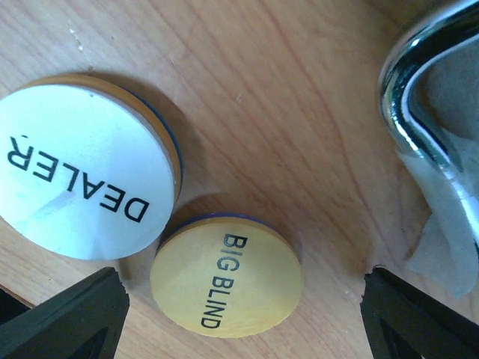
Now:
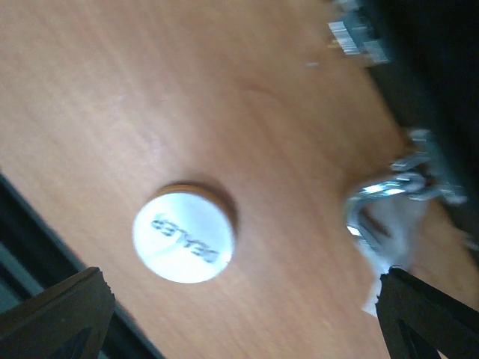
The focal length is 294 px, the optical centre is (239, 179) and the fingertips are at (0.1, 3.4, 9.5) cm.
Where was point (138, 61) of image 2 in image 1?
out of view
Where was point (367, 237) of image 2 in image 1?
[423, 139]
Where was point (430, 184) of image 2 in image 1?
out of view
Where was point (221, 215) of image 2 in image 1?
[137, 125]
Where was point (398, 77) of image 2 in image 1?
out of view
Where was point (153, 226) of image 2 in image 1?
[10, 164]
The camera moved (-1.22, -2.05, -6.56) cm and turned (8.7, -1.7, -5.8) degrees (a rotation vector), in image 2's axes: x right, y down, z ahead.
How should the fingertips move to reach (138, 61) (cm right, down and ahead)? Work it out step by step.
Match in image 1: out of view, so can't triangulate
Estimated depth ≈ 12.8 cm
Right of the camera = (x - centre x) * depth / focal length = (138 - 239) * 12.8 / 294 = -4.4 cm
Down from the camera = (y - centre y) * depth / focal length = (61 - 179) * 12.8 / 294 = -5.1 cm
Offset = (right, down, depth) - fingertips = (-4.4, -5.1, 12.8) - (0.1, 3.4, 9.5) = (-4.5, -8.5, 3.3) cm
Between the fingers? no
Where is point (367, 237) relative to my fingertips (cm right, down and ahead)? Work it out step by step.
Match in image 1: (423, 139)
Lens distortion: small
Without the rotation = (423, 139) rotated by (-8.7, 1.7, 5.8) degrees = (435, 203)
Shift in x = 435 - 367 = 68 px
Pixels from centre = 435 - 239 = 196 px
Depth = (focal length * move right - pixels from centre * move ahead) / shift = (294 * (-1.22) - 196 * (-6.56)) / 68 = (-358.68 - (-1285.76)) / 68 = 927.08 / 68 = 13.6 cm
Right of the camera = (x - centre x) * depth / focal length = (367 - 239) * 13.6 / 294 = 5.9 cm
Down from the camera = (y - centre y) * depth / focal length = (237 - 179) * 13.6 / 294 = 2.7 cm
Offset = (right, down, depth) - fingertips = (5.9, 2.7, 13.6) - (0.1, 3.4, 9.5) = (5.8, -0.7, 4.1) cm
Between the fingers? no
